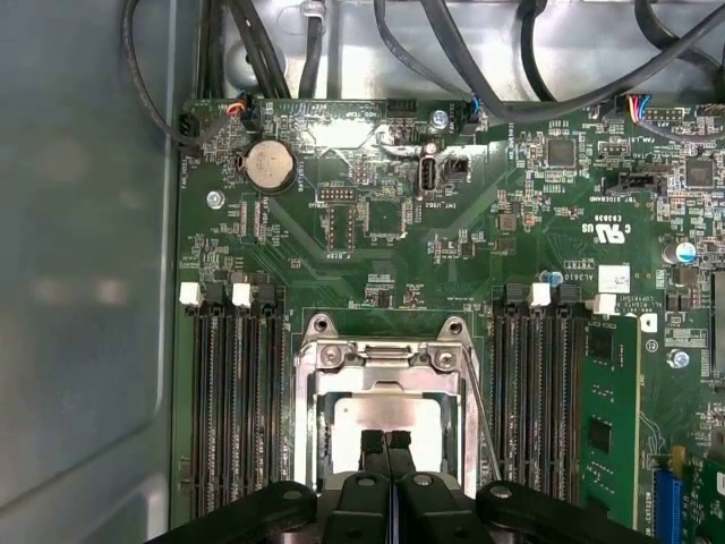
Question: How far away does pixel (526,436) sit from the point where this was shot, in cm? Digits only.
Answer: 18.4

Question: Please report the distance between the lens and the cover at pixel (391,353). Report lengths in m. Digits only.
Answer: 0.182

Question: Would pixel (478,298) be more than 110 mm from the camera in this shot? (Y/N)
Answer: Y

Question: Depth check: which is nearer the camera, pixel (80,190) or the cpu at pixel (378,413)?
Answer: pixel (80,190)

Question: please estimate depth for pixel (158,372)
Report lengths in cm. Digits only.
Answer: 18.2

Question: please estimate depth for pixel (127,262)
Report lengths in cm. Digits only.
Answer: 15.8

